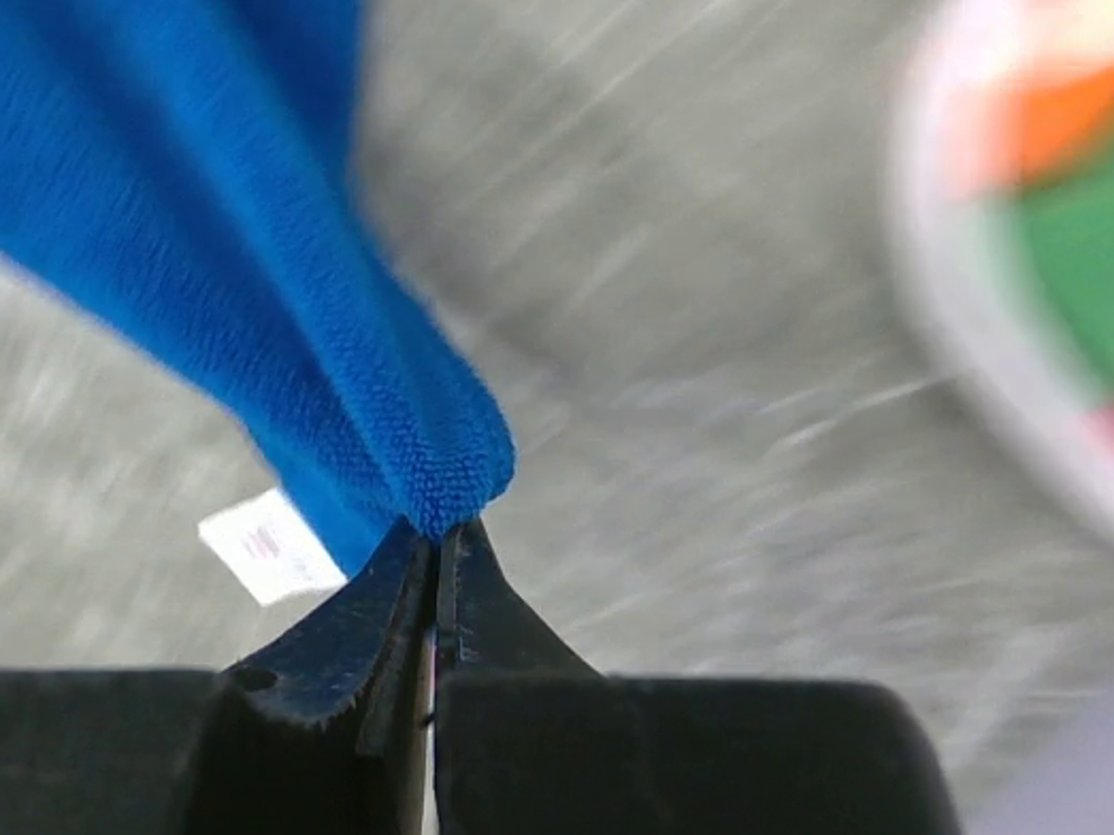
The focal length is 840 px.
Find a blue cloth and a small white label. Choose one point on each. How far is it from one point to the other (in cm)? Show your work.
Blue cloth: at (116, 92), depth ~ 22.2 cm
Small white label: at (263, 535), depth ~ 30.0 cm
Difference across the image ~ 13.0 cm
Depth difference = 30.0 - 22.2 = 7.8 cm
Distance = sqrt(difference across the image**2 + depth difference**2) = sqrt(13.0**2 + 7.8**2) = 15.2 cm
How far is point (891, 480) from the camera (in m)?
0.303
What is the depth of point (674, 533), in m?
0.307
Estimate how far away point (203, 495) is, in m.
0.293
